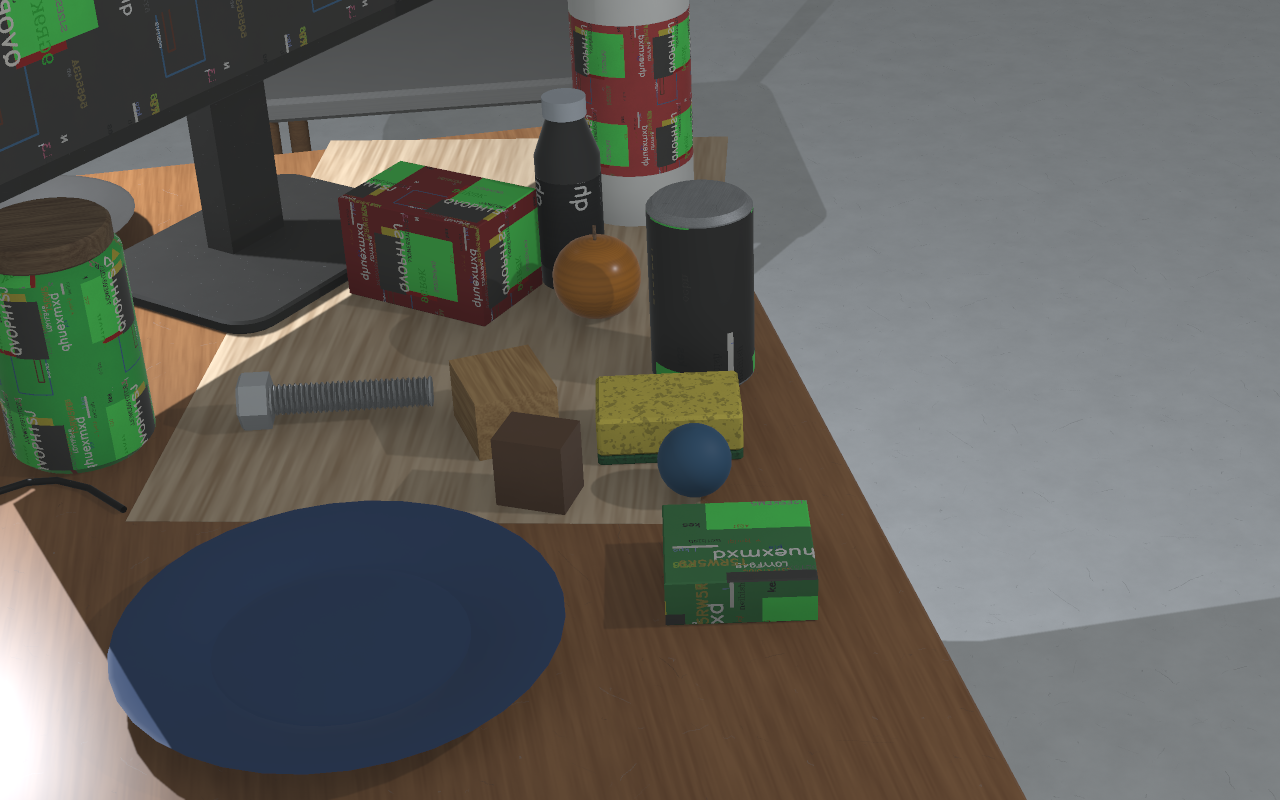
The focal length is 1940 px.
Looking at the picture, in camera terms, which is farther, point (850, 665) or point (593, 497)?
point (593, 497)

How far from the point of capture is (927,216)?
3063 millimetres

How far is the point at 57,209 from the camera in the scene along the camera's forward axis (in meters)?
1.145

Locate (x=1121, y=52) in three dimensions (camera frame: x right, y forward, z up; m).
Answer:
(0.912, 3.670, 0.658)

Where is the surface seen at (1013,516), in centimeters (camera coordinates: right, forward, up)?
(44.6, 231.4, -13.9)

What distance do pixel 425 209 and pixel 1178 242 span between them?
1.907 metres

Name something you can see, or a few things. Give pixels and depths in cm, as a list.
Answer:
- box (739, 563): 101.1 cm

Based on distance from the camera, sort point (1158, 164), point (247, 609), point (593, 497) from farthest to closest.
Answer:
point (1158, 164) → point (593, 497) → point (247, 609)

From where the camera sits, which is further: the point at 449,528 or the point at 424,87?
the point at 424,87

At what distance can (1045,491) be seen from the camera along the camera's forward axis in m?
2.359

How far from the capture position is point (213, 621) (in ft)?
3.349

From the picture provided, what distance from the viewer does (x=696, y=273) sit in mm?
1174

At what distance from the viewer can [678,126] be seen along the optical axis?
1.421 m

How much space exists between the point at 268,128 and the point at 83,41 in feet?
0.655

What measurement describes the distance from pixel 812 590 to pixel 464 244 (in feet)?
1.334

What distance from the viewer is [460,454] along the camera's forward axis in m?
1.170

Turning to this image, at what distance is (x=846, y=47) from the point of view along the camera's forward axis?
12.311 ft

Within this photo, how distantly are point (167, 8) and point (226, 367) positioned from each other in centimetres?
24.1
